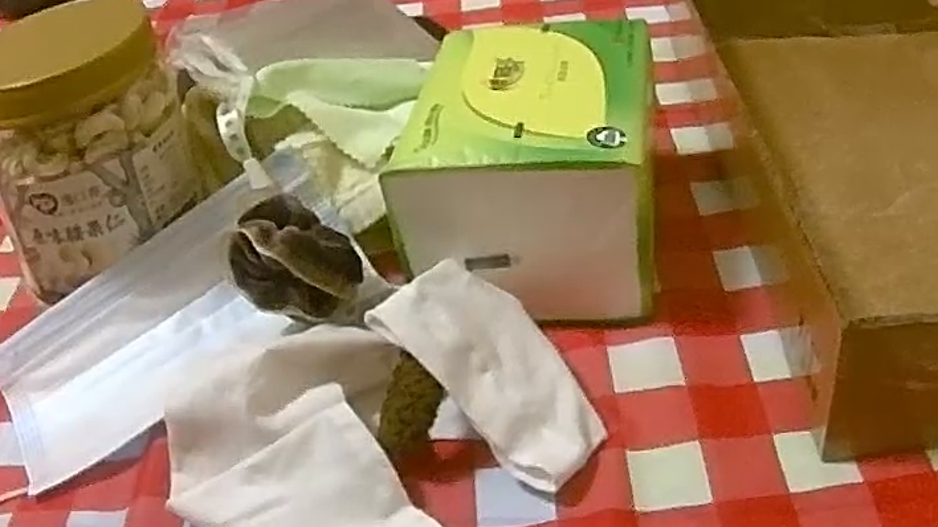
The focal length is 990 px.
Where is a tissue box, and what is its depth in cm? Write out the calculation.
Position in the image: (520, 159)
Opposite edges: (382, 173), (649, 170)
Size in the image = √((649 − 382)² + (173 − 170)²) = 267 px
Real size ≈ 9.9 cm
Distance = focal length × real size / size in the image = 990 × 9.9 / 267 = 36.7 cm
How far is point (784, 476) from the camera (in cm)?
33.9
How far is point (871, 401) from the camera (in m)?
0.32
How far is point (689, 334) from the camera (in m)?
0.40
